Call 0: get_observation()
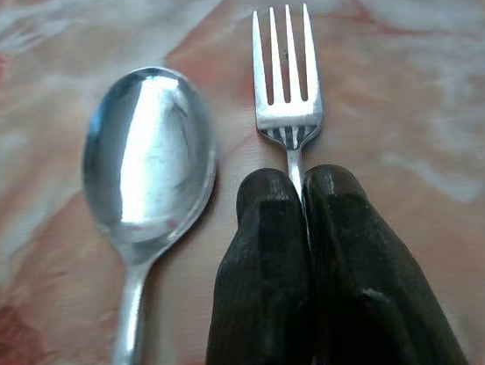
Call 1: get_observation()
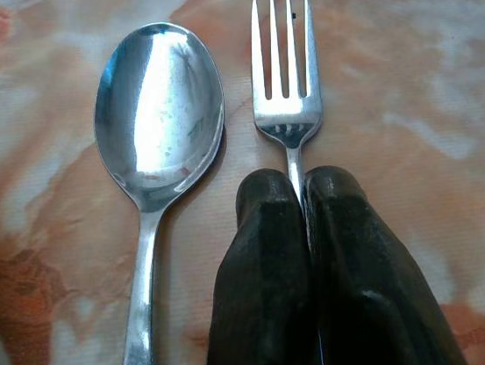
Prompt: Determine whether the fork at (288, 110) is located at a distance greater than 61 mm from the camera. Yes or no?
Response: Yes

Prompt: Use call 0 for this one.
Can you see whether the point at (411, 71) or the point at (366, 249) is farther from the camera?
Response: Out of the point at (411, 71) and the point at (366, 249), the one further from the camera is the point at (411, 71).

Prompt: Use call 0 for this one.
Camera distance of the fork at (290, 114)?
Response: The range from the camera to the fork at (290, 114) is 127 mm.

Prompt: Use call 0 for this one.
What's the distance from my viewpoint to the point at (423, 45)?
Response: Relative to the camera, the point at (423, 45) sits at a depth of 145 mm.

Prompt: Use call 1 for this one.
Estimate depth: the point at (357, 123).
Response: Measured from the camera, the point at (357, 123) is 120 mm away.

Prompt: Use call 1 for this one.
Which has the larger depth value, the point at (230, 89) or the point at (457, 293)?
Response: Of the point at (230, 89) and the point at (457, 293), the one sitting further away is the point at (230, 89).

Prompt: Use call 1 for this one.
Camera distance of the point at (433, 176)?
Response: The camera is separated from the point at (433, 176) by 112 mm.

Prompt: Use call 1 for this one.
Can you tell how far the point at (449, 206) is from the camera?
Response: Along the camera's viewing axis, the point at (449, 206) is 107 mm out.

